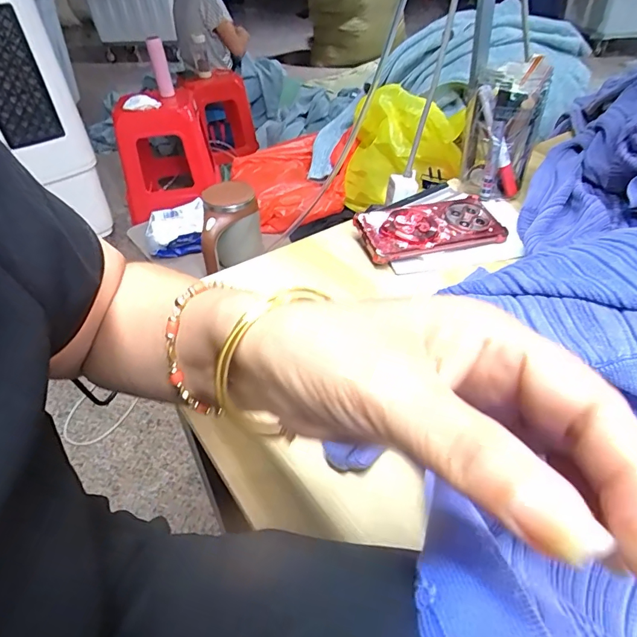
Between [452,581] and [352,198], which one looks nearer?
[452,581]

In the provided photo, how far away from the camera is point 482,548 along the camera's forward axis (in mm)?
135

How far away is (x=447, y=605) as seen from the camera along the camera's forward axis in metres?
0.123

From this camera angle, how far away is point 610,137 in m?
0.546

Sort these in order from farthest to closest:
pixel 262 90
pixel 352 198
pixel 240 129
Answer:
pixel 262 90
pixel 240 129
pixel 352 198

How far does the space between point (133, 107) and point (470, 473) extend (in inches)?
73.59

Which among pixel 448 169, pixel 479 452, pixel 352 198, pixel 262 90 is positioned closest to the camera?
pixel 479 452

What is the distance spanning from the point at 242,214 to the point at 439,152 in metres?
0.332

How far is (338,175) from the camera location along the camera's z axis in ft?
2.866

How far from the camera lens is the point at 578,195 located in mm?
500

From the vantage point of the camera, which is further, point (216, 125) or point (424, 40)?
point (216, 125)

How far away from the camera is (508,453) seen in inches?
4.26

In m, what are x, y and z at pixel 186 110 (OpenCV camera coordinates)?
(-0.506, -0.798, 1.693)

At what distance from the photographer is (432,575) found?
13.1 centimetres

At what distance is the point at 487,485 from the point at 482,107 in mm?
540

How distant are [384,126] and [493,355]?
28.65 inches

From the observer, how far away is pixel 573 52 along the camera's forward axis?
93.0cm

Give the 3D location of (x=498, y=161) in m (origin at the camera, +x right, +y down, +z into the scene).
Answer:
(0.222, -0.193, 0.544)

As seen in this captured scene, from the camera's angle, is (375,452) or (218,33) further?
(218,33)

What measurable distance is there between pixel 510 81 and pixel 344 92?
1693 millimetres

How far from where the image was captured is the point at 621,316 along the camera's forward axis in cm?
23.6

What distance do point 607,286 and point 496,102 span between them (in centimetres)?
38.6

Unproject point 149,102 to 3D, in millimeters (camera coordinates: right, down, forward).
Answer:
(-615, -789, 1608)
